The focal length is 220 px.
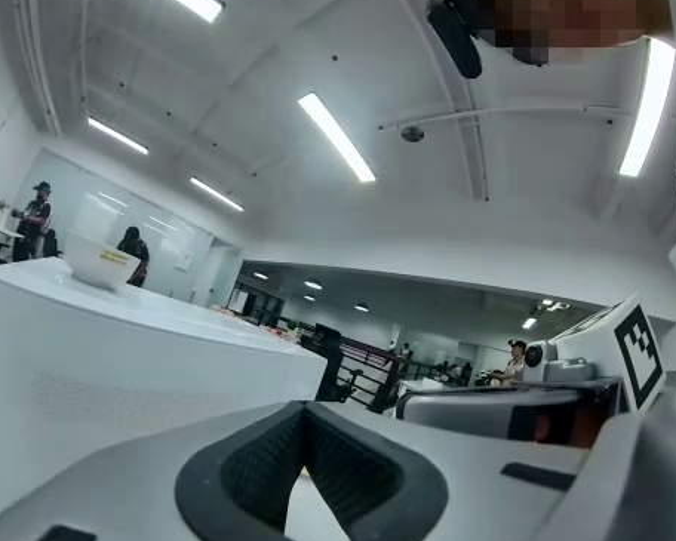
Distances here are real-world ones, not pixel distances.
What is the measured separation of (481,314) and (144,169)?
25.523 ft

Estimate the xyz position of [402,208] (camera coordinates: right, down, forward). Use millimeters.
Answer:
(1061, -1021, 3653)

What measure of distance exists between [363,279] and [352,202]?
176.0 centimetres

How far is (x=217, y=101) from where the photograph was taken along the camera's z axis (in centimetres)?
278.8

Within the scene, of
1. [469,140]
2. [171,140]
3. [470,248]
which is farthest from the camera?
[171,140]

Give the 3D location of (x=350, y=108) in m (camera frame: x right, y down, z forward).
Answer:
(0.213, -2.056, 2.594)

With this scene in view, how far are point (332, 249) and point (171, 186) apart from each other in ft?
12.782

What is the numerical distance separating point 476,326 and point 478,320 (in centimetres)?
12.8

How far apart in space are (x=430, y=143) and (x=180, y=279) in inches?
207.86

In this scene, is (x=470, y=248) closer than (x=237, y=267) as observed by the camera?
Yes

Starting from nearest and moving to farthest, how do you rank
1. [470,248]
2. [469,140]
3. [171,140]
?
[469,140], [470,248], [171,140]

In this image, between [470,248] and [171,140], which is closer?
[470,248]

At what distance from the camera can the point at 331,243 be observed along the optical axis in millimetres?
4213

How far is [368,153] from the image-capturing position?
3213mm

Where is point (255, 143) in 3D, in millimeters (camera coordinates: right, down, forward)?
(-1396, -2326, 3610)

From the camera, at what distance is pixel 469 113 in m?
1.638

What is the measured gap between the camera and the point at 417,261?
10.906 feet

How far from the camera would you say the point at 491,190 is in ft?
9.297

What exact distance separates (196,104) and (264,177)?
1.964 metres

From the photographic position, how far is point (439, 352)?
4.681m

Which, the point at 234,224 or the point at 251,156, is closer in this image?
the point at 251,156

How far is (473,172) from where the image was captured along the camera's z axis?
263.9 cm

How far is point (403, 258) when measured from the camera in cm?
344.4
